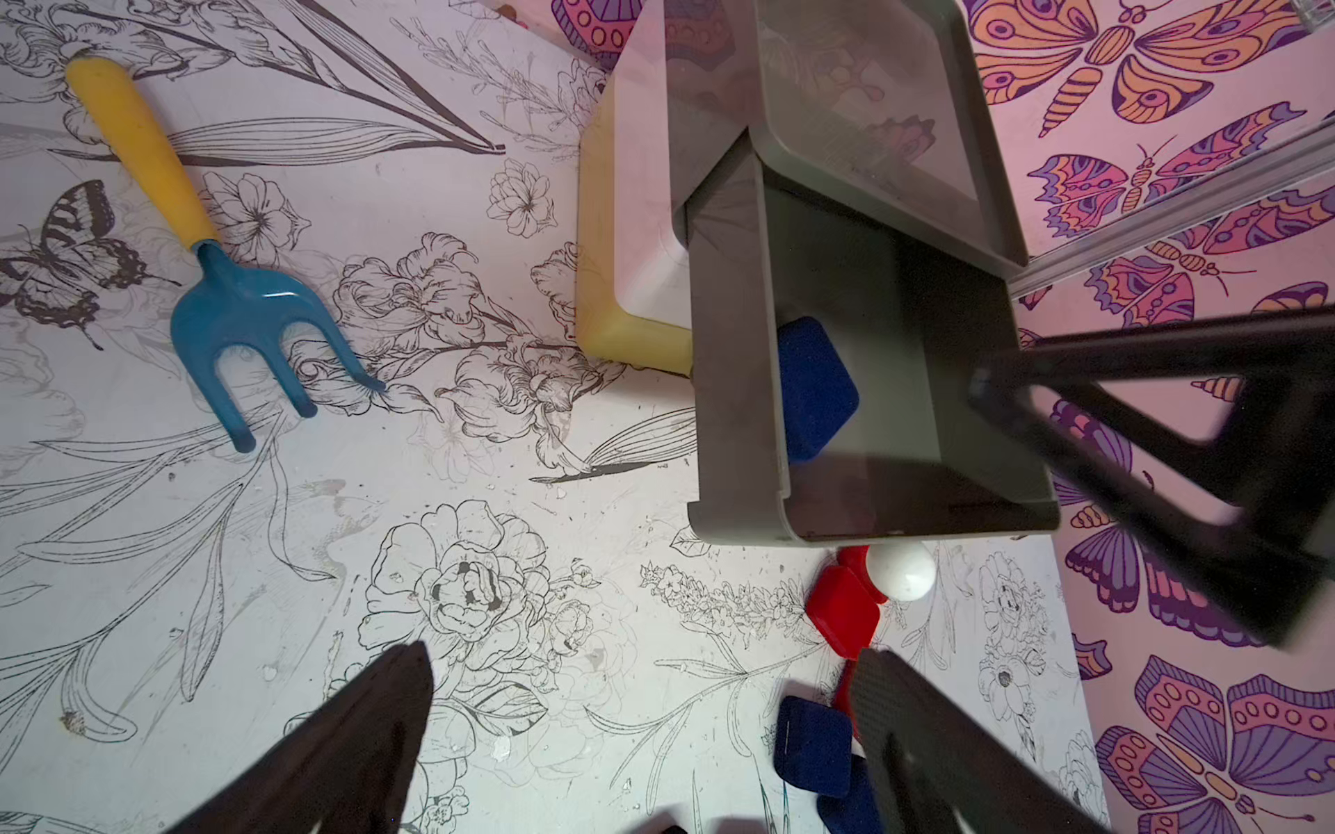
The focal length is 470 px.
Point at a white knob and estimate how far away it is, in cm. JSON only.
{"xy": [901, 563], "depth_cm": 21.4}
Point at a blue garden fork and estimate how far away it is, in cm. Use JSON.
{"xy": [243, 305], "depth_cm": 26.2}
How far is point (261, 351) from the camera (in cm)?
26.5
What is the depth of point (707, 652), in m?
0.352
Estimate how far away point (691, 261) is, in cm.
22.7
